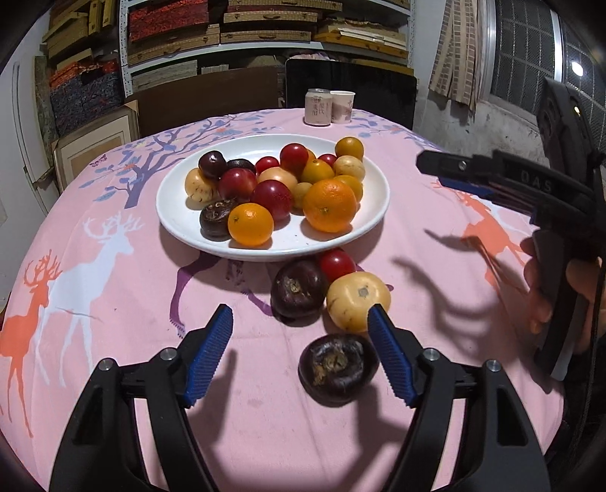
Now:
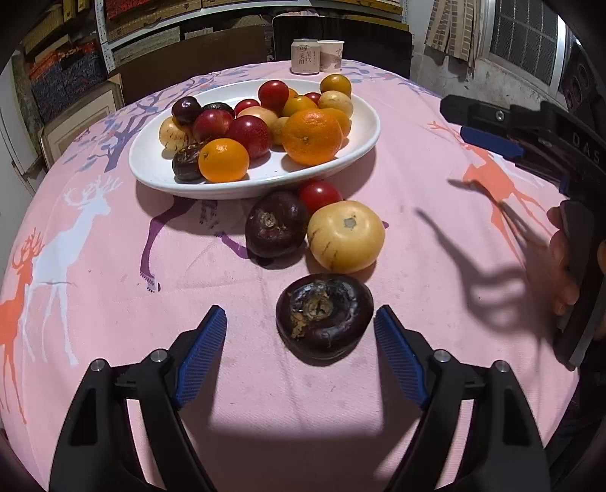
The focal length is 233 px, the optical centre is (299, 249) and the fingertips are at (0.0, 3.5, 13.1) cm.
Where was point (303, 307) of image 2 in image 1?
[323, 361]
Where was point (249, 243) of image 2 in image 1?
[274, 303]
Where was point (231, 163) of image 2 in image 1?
[259, 229]
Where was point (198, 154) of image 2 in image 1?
[226, 215]
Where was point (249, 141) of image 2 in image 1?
[273, 205]
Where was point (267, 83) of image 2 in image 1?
[289, 146]
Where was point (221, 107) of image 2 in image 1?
[244, 165]
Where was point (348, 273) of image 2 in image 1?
[359, 333]
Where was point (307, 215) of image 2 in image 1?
[327, 284]
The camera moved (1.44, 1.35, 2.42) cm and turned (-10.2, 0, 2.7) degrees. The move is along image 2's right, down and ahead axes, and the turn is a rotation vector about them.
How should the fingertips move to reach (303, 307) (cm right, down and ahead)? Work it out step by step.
Same point in image 1: (323, 361)
Lens distortion: too large to triangulate
Depth ≈ 10.5 cm
Right of the camera = (x - centre x) * depth / focal length = (303 - 299) * 10.5 / 233 = 0.2 cm
Down from the camera = (y - centre y) * depth / focal length = (307 - 249) * 10.5 / 233 = 2.6 cm
Offset = (right, down, depth) - fingertips = (0.2, 2.6, 10.5) - (0.0, 3.5, 13.1) = (0.2, -0.9, -2.6) cm
Would the fingertips close on that exact spot? maybe
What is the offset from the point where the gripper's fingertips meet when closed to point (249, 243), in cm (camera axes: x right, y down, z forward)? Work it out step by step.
Same point in image 1: (274, 303)
Lens distortion: small
Corrected for the turn = (274, 303) rotated by (10.2, 0, -2.7) degrees = (276, 262)
Parallax in x = 276 - 249 = 27 px
Pixels from centre = 276 - 299 = -23 px
Depth = (focal length * move right - pixels from centre * move ahead) / parallax = (233 * 1.44 - (-23) * 2.42) / 27 = (335.52 - (-55.66)) / 27 = 391.18 / 27 = 14.5 cm
Right of the camera = (x - centre x) * depth / focal length = (249 - 299) * 14.5 / 233 = -3.1 cm
Down from the camera = (y - centre y) * depth / focal length = (243 - 249) * 14.5 / 233 = -0.4 cm
Offset = (right, down, depth) - fingertips = (-3.1, -0.4, 14.5) - (0.0, 3.5, 13.1) = (-3.1, -3.9, 1.4) cm
Would the fingertips close on that exact spot? no
